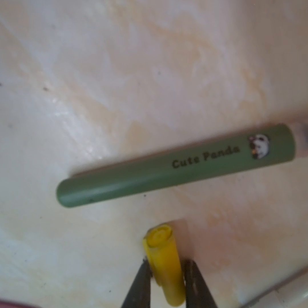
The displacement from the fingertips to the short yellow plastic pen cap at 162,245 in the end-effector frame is 0.1cm to the left, 2.5cm up and 0.7cm back.
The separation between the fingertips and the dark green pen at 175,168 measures 5.8cm.
